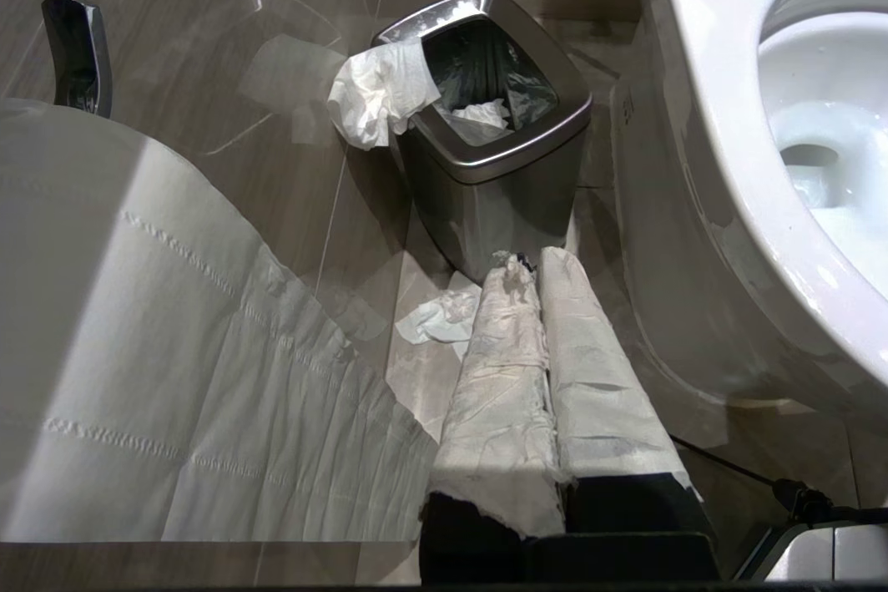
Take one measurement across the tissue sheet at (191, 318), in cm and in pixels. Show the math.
Physical size ≈ 11.8 cm
Edge pixels: (191, 165), (191, 539)
Size in the image = 539 - 165 = 374 px
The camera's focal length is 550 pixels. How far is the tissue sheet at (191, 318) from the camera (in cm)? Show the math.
Distance from the camera = focal length * physical size / size in the image = 550 * 11.8 / 374 = 17.4 cm
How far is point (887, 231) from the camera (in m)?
0.525
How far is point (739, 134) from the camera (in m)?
0.378
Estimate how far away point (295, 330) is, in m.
0.244
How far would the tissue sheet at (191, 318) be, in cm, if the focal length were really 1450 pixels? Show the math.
Distance from the camera = focal length * physical size / size in the image = 1450 * 11.8 / 374 = 45.7 cm
